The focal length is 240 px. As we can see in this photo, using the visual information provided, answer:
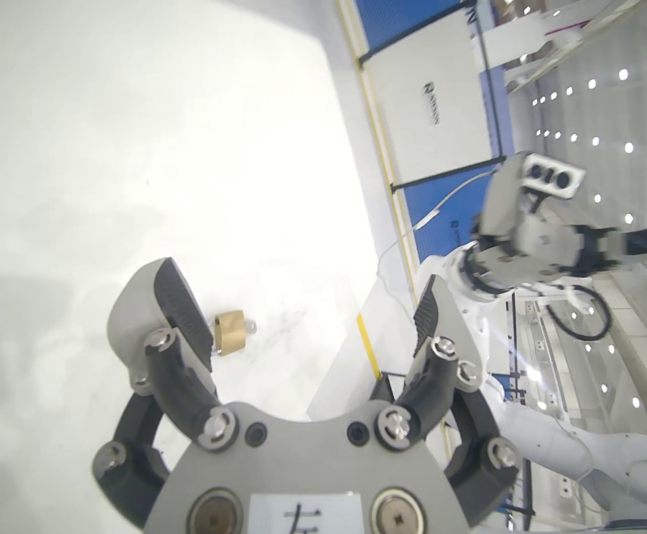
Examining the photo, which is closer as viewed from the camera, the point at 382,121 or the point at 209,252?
the point at 209,252

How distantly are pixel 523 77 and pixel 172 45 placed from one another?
713.0 centimetres

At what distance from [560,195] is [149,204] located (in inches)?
16.29

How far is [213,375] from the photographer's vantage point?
0.265 m

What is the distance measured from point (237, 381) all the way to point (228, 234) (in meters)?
0.179

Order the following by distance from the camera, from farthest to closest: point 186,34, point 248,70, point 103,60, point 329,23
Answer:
point 329,23
point 248,70
point 186,34
point 103,60

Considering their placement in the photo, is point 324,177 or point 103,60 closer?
point 103,60

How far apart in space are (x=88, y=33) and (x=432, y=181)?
10.140 ft

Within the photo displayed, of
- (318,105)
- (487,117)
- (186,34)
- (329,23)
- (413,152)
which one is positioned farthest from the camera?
(413,152)

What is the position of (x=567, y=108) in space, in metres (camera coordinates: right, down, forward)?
(5.057, -3.169, 4.284)

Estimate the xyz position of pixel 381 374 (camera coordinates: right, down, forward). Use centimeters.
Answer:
(66.9, 106.7, 238.6)

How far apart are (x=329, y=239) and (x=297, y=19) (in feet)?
6.834

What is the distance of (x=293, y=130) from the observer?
408 mm

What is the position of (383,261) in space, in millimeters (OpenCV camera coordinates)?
(782, -68, 2715)

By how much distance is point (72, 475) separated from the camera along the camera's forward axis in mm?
161

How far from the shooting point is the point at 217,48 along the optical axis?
0.948 feet

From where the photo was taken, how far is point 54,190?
0.168 meters

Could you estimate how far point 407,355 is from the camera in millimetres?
3203

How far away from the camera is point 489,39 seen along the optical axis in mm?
3610

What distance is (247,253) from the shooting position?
31.5 cm

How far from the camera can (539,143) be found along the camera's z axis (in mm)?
4875

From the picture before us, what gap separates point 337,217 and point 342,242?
56 mm

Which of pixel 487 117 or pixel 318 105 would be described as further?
pixel 487 117
